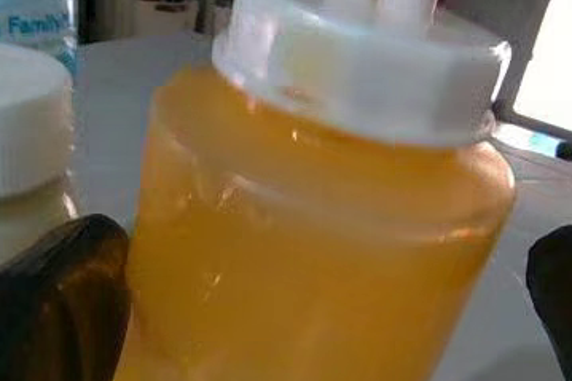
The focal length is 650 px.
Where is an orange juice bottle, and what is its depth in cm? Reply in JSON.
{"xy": [327, 190], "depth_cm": 7.7}
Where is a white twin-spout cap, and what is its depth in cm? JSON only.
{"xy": [351, 50], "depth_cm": 7.2}
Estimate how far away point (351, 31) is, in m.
0.071
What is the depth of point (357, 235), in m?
0.075
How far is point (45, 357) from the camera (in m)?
0.068
